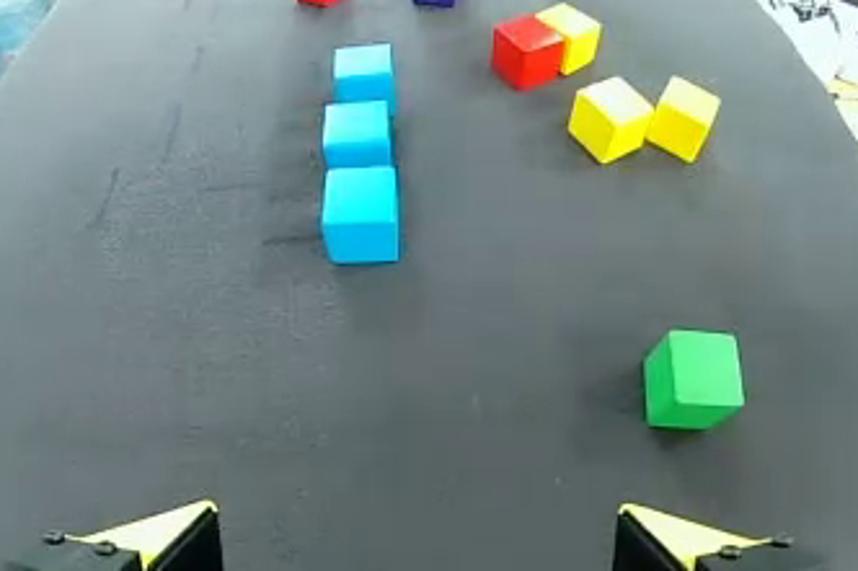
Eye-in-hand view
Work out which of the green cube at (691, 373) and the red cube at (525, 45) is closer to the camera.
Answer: I'd say the green cube.
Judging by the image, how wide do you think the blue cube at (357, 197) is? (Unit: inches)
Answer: Best guess: 1.2 in.
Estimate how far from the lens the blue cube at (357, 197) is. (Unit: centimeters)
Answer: I'd say 22.3 cm.
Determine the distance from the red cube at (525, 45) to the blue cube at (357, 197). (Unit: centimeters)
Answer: Close to 14.2 cm.
